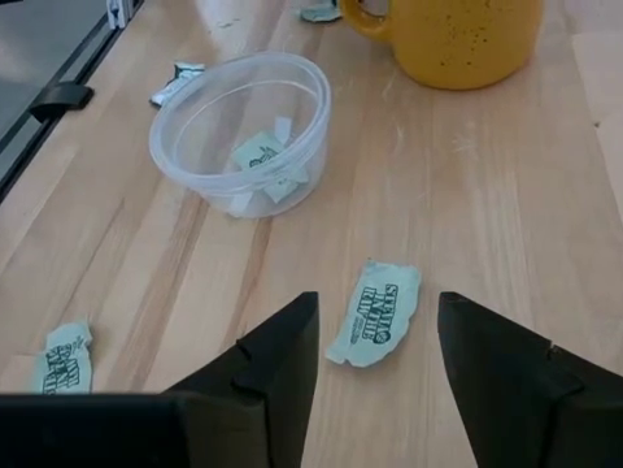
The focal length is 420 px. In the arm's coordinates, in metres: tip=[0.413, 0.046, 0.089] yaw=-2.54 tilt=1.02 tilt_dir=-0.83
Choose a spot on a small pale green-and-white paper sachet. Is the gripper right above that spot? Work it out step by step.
Small pale green-and-white paper sachet: pixel (373, 329)
Spot straight below the gripper: (409, 408)
Gap right in the image ≈ -0.013 m
Gap up in the image ≈ 0.036 m
Image right, in the arm's axes = (cos(yaw), sin(yaw)) = (cos(-2.54), sin(-2.54)) = (-0.824, -0.566)
Image up, in the arm's axes = (-sin(yaw), cos(yaw)) = (0.566, -0.824)
Move = gap right * image right + gap up * image up = -0.013 * (-0.824, -0.566) + 0.036 * (0.566, -0.824) = (0.031, -0.022) m
New position = tip + move = (0.413, 0.046) + (0.031, -0.022) = (0.444, 0.024) m
Length of the move = sqrt(0.031^2 + (-0.022)^2) = 0.038 m
Lined up (within 0.02 m)? 0.038 >= 0.02, so no
